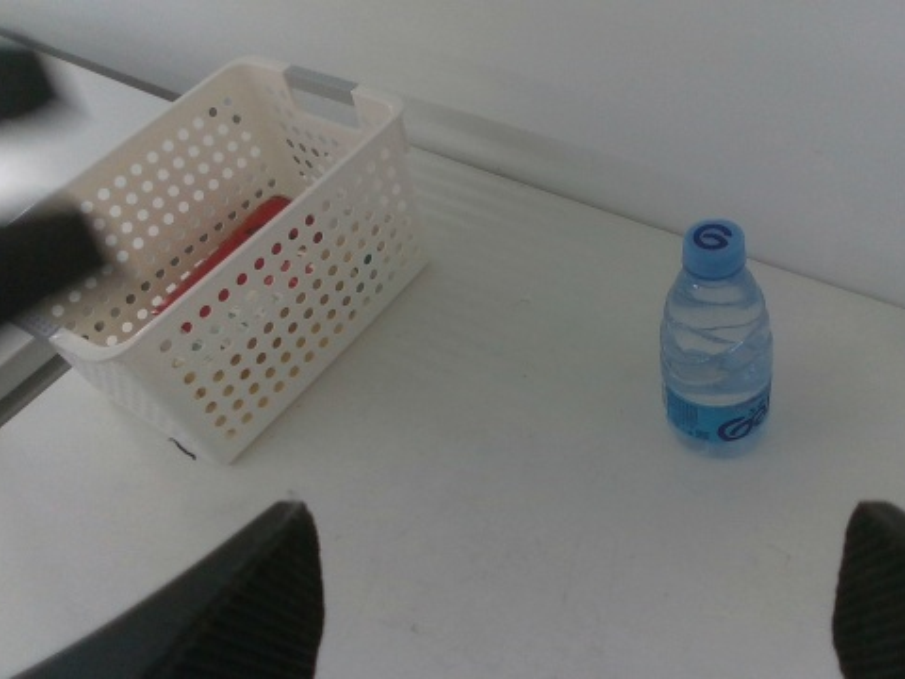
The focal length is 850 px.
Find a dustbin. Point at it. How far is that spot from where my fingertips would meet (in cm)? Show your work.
Where the fingertips would meet: at (573, 574), depth ≈ 11.9 cm
Dustbin: at (310, 266), depth ≈ 57.2 cm
Forward = object depth - fingertip depth = 57.2 - 11.9 = 45.3 cm
Right of the fingertips ≈ -14.9 cm
Down from the fingertips ≈ -8.4 cm
Distance = sqrt(forward^2 + right^2 + down^2) = sqrt(45.3^2 + (-14.9)^2 + (-8.4)^2) = 48.4 cm
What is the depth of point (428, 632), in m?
0.489
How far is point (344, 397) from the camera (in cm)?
61.8
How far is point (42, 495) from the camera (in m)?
0.599
